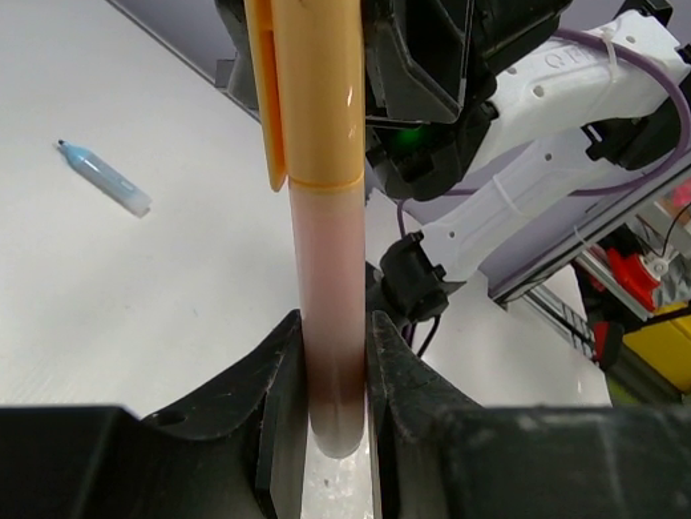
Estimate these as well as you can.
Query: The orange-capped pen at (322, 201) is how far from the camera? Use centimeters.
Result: Roughly 9.2 cm.
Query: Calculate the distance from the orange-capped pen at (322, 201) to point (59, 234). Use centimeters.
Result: Roughly 44.7 cm.
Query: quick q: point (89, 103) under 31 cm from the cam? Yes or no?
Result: No.
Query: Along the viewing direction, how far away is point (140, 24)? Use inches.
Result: Roughly 28.8 in.
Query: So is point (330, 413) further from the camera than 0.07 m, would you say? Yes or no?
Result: Yes.
